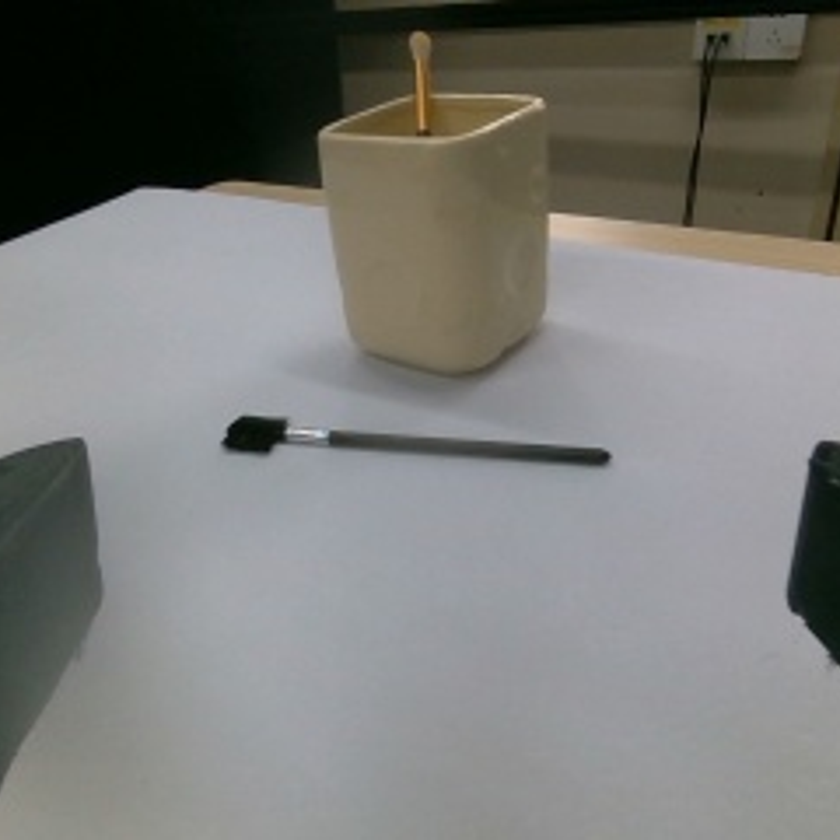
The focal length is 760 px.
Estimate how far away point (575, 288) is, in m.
0.422
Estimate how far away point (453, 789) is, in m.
0.190
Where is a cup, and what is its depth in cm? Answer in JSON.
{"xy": [439, 201], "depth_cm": 30.4}
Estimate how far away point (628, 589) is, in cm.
23.7
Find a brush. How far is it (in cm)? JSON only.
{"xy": [253, 432], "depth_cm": 33.5}
